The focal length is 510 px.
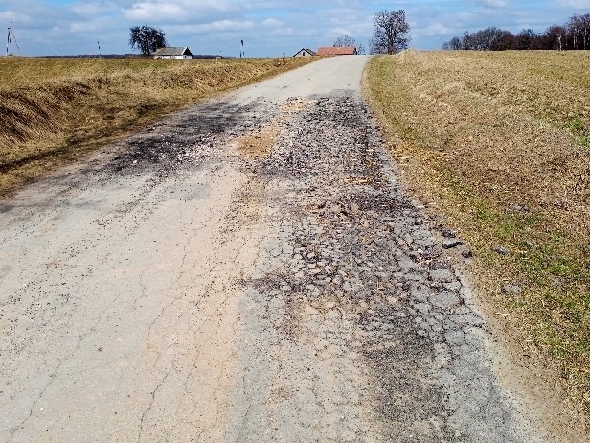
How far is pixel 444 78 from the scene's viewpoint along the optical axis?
2089cm

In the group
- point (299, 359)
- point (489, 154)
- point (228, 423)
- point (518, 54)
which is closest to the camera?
point (228, 423)

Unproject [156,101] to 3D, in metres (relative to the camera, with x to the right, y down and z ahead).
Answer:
(-4.34, -3.77, 16.01)

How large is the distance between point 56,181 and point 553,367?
7.30 meters

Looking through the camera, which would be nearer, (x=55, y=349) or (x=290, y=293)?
(x=55, y=349)

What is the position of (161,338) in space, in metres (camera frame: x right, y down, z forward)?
(-1.06, 0.93, 4.07)

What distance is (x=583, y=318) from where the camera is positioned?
13.9 ft

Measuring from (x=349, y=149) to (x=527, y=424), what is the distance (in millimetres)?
7478

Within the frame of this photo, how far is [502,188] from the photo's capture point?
7.56 metres

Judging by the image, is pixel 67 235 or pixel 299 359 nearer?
pixel 299 359

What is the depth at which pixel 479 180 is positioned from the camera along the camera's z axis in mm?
7998

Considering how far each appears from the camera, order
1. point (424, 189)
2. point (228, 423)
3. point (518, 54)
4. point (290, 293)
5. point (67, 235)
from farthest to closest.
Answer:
point (518, 54), point (424, 189), point (67, 235), point (290, 293), point (228, 423)

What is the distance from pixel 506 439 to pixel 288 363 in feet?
4.94

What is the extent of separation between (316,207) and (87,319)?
3433 mm

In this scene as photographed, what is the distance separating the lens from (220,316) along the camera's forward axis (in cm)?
437

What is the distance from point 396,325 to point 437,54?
138 ft

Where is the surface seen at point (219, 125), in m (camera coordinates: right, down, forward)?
(-1.87, -2.40, 12.71)

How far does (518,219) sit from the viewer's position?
6.39 metres

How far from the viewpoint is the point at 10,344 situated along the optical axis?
399 centimetres

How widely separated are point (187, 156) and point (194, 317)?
5.77 metres

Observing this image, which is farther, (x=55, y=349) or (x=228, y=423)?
(x=55, y=349)

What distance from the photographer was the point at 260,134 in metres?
11.6

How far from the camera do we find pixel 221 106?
51.2 ft
